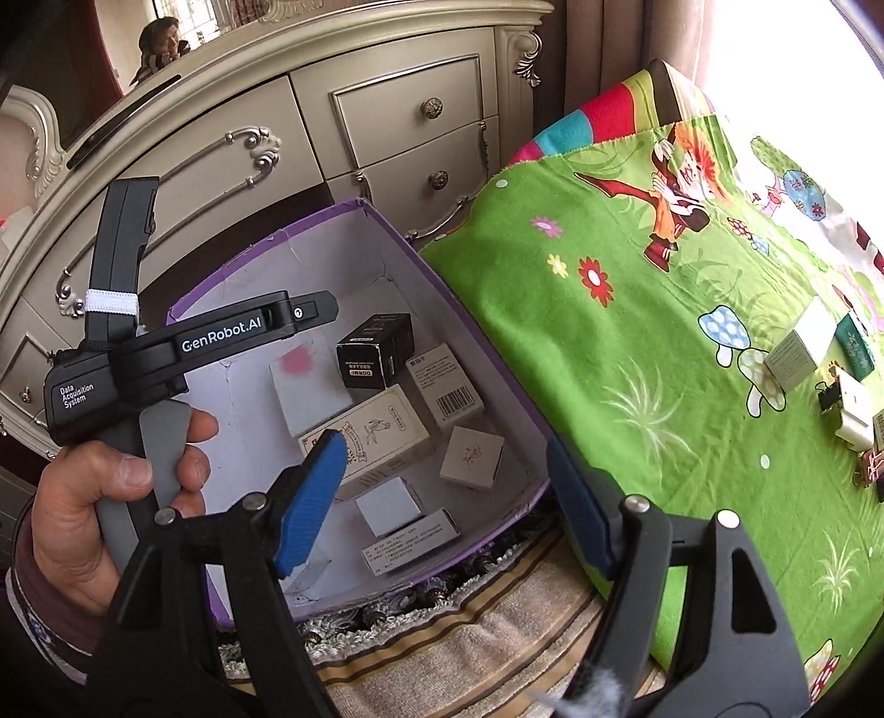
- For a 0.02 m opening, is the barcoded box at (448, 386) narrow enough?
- No.
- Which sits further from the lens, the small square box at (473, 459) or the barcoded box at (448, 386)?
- The barcoded box.
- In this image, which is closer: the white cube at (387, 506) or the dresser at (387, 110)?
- The white cube.
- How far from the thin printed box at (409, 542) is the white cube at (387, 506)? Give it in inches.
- 1.3 in.
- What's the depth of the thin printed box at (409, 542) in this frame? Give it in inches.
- 8.4 in.
